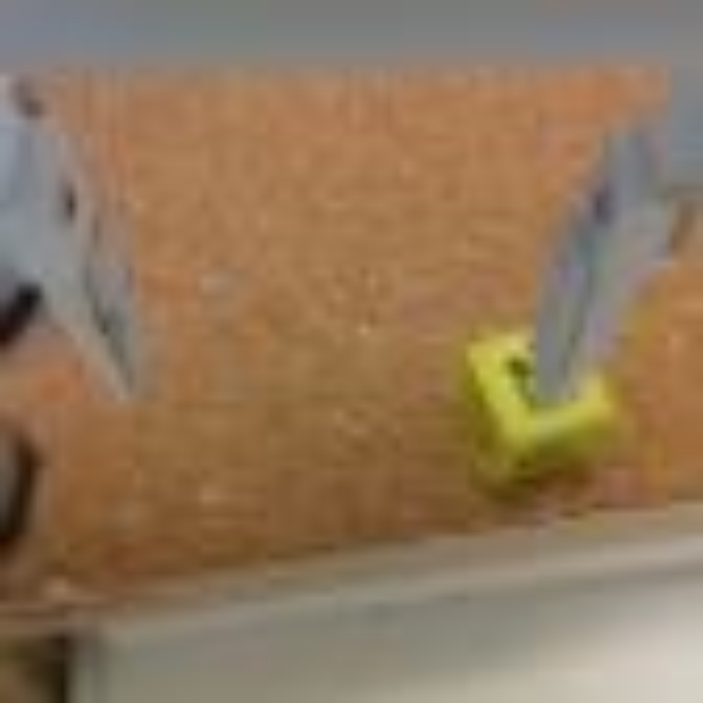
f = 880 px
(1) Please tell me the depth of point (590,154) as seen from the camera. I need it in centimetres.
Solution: 37 cm
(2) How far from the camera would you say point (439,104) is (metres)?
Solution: 0.38 m
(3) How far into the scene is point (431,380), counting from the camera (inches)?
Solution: 12 in
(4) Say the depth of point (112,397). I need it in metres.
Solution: 0.30 m
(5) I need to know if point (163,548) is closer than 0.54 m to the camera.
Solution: Yes
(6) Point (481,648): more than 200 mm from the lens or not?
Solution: Yes
